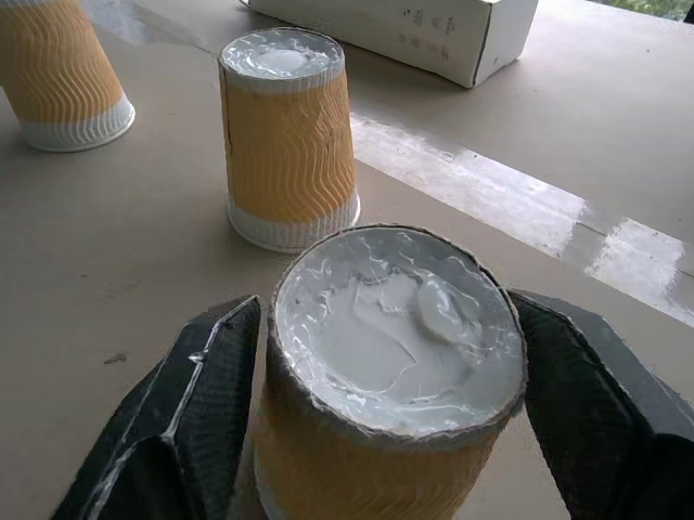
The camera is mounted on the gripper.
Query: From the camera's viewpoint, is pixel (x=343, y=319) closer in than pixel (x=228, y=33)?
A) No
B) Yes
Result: B)
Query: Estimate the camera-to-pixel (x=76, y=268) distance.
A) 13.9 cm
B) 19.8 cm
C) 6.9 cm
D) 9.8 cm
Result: B)
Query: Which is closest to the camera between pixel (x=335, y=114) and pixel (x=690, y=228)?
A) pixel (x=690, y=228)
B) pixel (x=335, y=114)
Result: B)
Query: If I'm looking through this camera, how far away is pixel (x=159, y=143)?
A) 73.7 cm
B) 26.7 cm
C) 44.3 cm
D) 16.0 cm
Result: B)
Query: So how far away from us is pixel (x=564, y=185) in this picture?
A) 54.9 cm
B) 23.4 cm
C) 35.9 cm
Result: B)
